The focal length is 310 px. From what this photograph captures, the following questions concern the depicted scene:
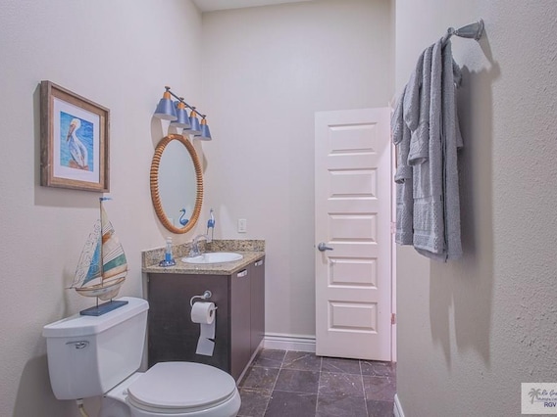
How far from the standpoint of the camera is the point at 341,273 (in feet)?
8.01

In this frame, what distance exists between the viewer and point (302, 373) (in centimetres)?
224

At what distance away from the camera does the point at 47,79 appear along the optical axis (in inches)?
50.5

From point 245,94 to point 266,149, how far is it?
1.76 feet

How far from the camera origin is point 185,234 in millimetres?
2423

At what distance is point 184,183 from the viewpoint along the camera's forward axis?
7.95ft

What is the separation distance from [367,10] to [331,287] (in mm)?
2315

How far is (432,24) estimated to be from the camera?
43.6 inches

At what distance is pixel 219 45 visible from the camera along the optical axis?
2.80 meters

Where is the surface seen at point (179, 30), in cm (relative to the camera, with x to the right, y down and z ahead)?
(-78, -140, 242)

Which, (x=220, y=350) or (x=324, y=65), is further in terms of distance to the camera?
(x=324, y=65)

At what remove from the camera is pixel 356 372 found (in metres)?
2.25

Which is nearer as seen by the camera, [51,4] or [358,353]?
[51,4]

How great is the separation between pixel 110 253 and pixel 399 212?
1.26 metres

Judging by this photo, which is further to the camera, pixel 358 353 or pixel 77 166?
pixel 358 353

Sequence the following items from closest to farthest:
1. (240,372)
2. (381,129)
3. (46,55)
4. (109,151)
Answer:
(46,55), (109,151), (240,372), (381,129)

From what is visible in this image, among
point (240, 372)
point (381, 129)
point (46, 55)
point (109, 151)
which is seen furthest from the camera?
point (381, 129)

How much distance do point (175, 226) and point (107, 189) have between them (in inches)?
27.7

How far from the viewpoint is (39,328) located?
1.24 m

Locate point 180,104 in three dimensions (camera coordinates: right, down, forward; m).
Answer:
(-0.69, -0.74, 2.18)

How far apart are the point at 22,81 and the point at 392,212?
2.27 m

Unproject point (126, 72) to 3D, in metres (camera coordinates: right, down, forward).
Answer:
(-0.88, -0.78, 1.77)

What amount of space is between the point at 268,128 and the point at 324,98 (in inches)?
21.5
